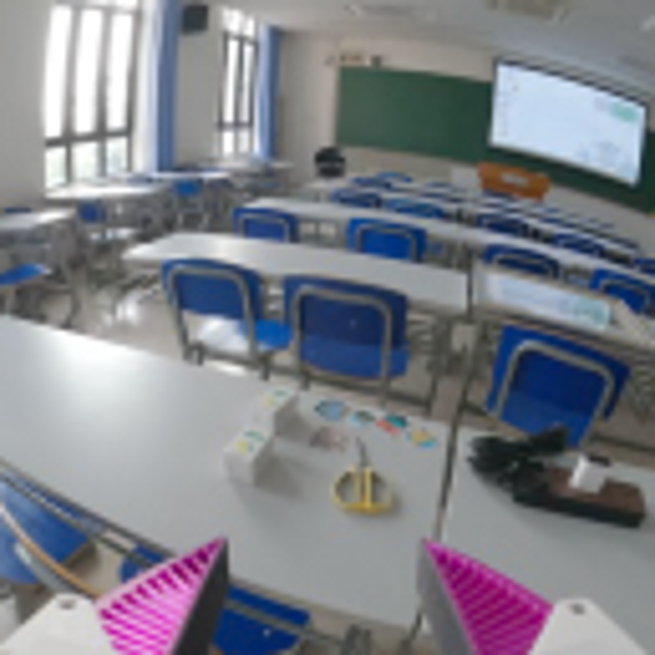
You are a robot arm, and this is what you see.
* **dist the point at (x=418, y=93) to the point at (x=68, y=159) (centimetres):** 499
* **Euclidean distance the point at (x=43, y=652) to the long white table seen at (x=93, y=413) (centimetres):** 73
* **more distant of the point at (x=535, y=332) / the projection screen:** projection screen
